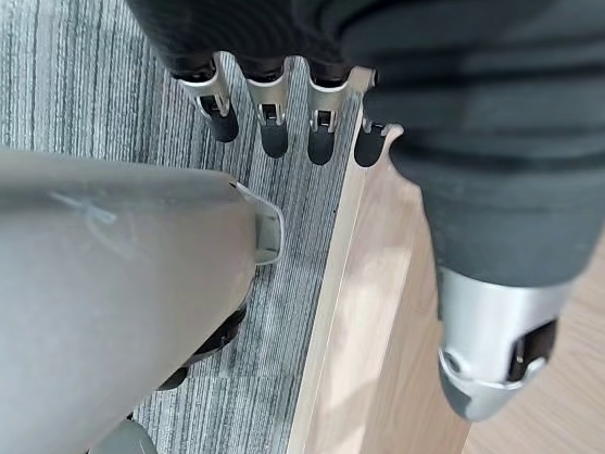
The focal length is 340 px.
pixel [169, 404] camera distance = 51.8 cm
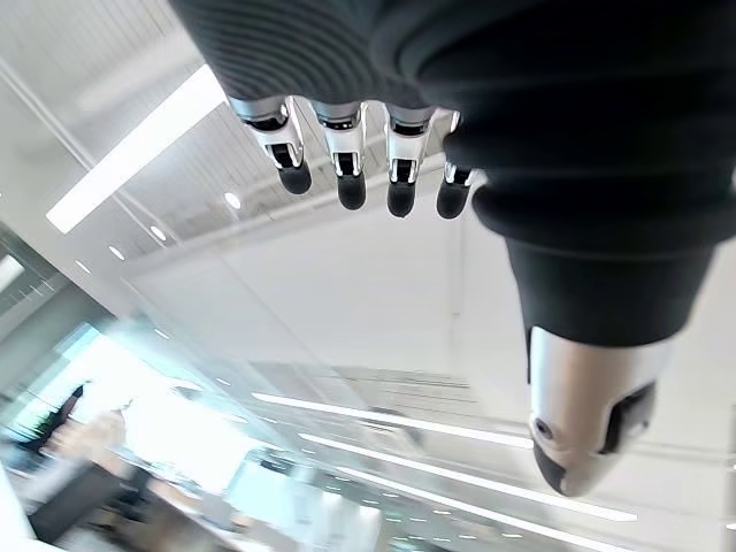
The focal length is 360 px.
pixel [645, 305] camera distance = 7.9 cm
